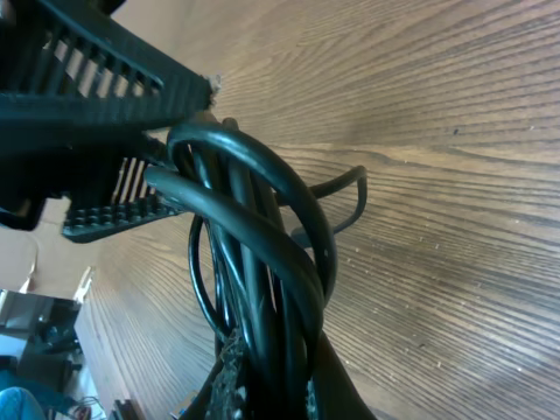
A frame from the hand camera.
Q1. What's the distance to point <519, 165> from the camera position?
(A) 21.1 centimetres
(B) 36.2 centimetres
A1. A

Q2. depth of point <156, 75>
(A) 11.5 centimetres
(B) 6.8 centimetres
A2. A

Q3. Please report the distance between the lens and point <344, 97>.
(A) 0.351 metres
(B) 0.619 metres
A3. A

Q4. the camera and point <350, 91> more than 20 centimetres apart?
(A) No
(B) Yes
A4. B

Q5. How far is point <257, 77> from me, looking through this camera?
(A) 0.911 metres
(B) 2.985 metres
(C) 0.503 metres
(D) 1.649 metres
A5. C

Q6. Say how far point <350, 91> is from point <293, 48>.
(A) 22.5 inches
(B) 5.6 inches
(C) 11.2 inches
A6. B

